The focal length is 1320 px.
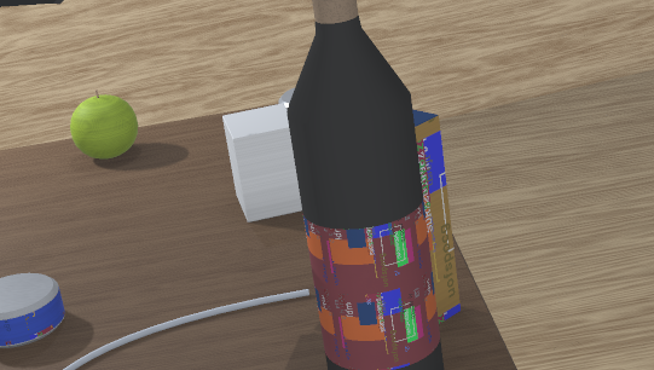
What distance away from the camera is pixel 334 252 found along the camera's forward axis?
928 mm

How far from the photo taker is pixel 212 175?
1470 millimetres

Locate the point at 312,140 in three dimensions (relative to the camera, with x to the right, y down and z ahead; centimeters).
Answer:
(-1.0, -3.0, 89.8)

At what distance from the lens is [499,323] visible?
287.8cm

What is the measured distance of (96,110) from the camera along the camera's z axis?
1528 millimetres

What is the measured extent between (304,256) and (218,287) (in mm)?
89

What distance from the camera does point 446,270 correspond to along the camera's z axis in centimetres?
108.3

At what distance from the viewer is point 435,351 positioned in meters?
0.98

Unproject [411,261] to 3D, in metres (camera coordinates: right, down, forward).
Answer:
(0.060, 0.055, 0.936)

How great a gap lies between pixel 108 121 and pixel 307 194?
0.65 m

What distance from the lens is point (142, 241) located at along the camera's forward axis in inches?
52.39

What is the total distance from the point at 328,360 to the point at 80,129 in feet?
2.12

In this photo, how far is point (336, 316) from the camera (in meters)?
0.95

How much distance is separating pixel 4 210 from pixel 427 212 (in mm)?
600

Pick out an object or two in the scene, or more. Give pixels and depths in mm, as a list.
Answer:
- box [262,162]: 1316 mm
- bottle [365,219]: 911 mm
- can [15,310]: 1145 mm
